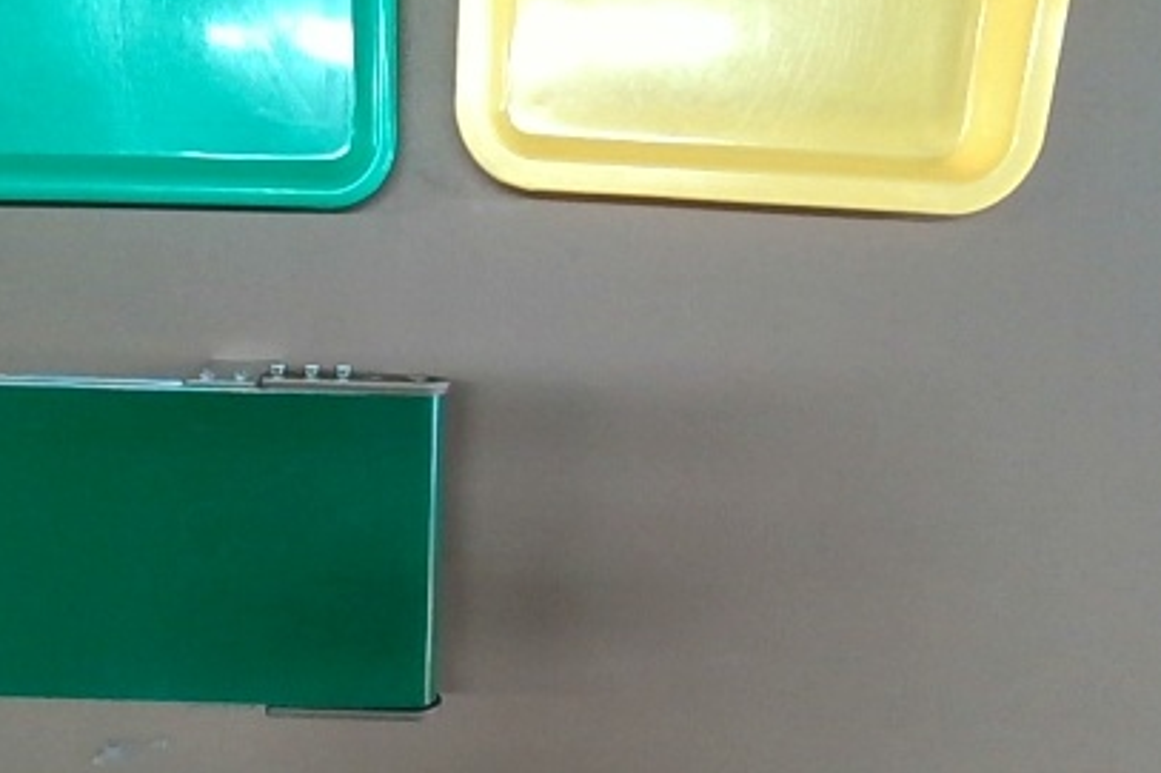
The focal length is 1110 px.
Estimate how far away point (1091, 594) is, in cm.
58.1
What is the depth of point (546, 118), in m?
0.514
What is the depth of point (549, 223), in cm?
52.9
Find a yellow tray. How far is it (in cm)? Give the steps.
Location: (723, 9)
Edge pixels: (460, 15), (1065, 15)
Span in pixels = 1065 - 460 = 605 px
Real span ≈ 26.6 cm
Distance from the camera = focal length · real span / span in pixels = 1110 · 26.6 / 605 = 48.8 cm
